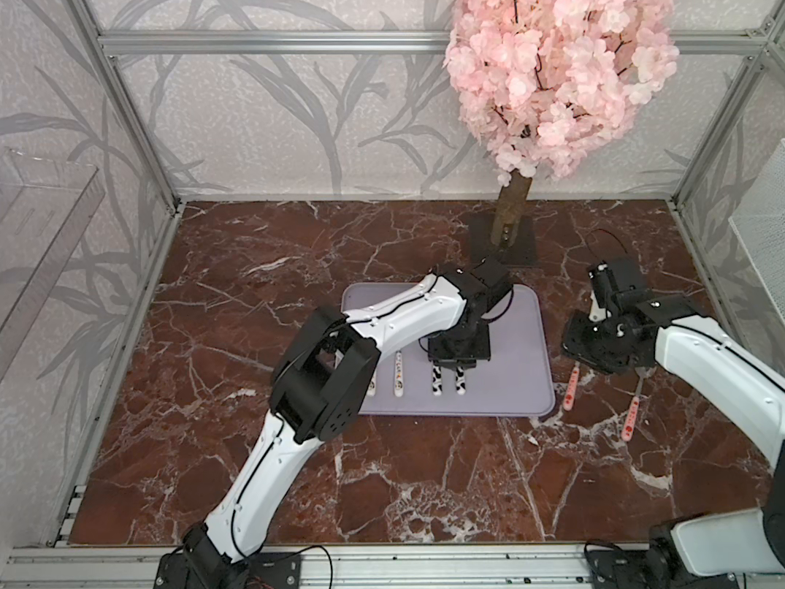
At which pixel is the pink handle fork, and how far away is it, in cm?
(568, 405), 91.0 cm
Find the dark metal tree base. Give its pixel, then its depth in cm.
(484, 251), 113.1 cm
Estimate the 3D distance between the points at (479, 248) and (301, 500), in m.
0.59
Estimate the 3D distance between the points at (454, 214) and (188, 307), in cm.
59.2
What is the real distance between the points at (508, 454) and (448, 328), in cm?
29.2
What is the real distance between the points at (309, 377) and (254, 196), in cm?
75.7
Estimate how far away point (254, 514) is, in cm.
62.2
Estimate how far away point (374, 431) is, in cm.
89.2
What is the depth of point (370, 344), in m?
0.58
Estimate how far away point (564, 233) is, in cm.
117.8
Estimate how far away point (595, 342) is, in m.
0.76
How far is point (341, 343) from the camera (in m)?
0.61
